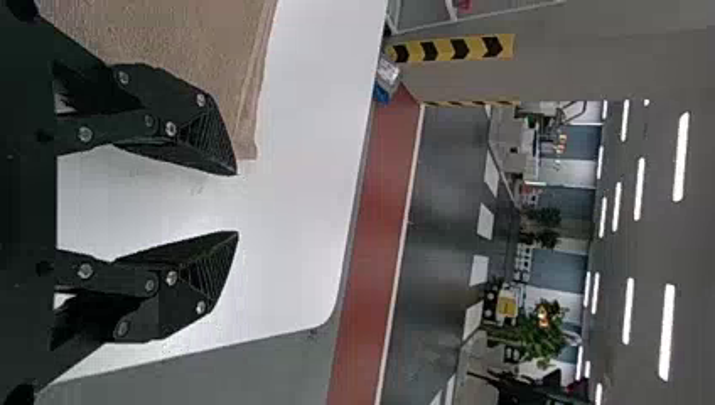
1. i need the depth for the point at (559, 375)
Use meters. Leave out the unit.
5.71
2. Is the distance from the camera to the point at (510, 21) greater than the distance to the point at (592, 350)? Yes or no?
No
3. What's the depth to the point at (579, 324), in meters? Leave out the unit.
13.70
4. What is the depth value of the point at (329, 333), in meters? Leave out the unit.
2.19
